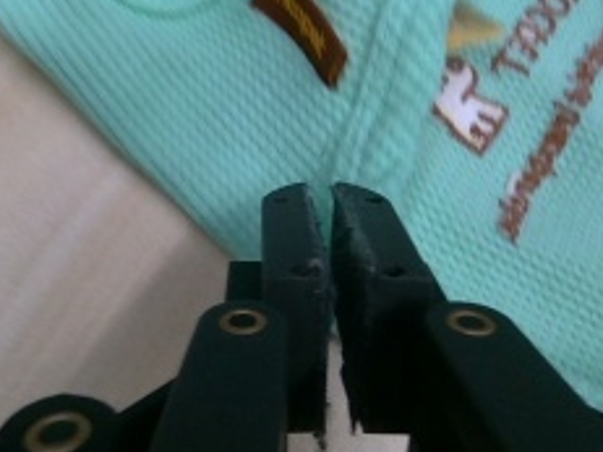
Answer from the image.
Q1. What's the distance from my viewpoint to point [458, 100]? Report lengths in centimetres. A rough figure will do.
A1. 12 centimetres

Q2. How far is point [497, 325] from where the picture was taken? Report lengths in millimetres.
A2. 71 millimetres

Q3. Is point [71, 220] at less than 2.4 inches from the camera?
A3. No

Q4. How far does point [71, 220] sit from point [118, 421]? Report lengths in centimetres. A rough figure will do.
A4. 7 centimetres

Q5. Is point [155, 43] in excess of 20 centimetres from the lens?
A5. No

